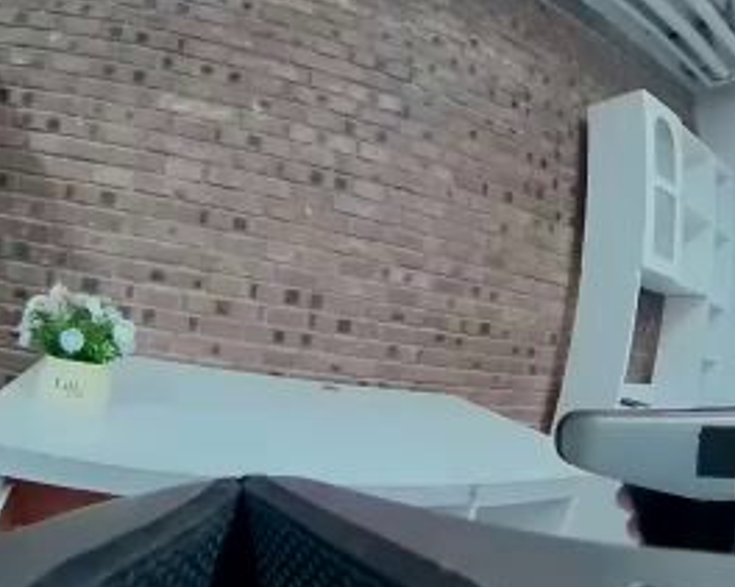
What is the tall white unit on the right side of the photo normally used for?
Storing or displaying things
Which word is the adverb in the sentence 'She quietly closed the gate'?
Quietly
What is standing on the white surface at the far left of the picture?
A pot of flowers
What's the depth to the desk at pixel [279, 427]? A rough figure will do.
~73 centimetres
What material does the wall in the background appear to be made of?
Brick
